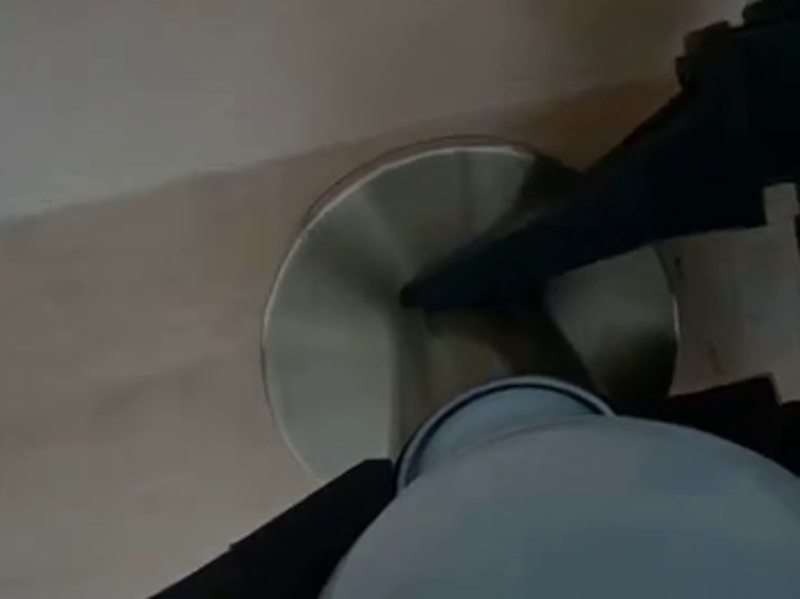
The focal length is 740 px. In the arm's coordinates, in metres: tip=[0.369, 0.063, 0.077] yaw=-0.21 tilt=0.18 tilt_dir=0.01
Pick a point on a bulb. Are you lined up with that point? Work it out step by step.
Bulb: pixel (627, 563)
Going straight down, the gripper lands at: (470, 321)
Error right in the picture ≈ -0.008 m, ignoring height (the point only appears right of the landing spot because of the viewpoint)
Error up in the picture ≈ 0.020 m, ignoring height (the point only appears below the landing spot because of the viewpoint)
Picture right, in the arm's axes = (cos(yaw), sin(yaw)) = (cos(-0.21), sin(-0.21)) = (0.978, -0.208)
Picture up, in the arm's axes = (-sin(yaw), cos(yaw)) = (0.208, 0.978)
Move = error right × picture right + error up × picture up = -0.008 × (0.978, -0.208) + 0.020 × (0.208, 0.978) = (-0.004, 0.021) m
Goal = tip + move = (0.369, 0.063) + (-0.004, 0.021) = (0.365, 0.084) m
Distance to move = √((-0.004)² + 0.021²) = 0.021 m
Lined up (within 0.02 m)? 0.021 ≥ 0.02, so no
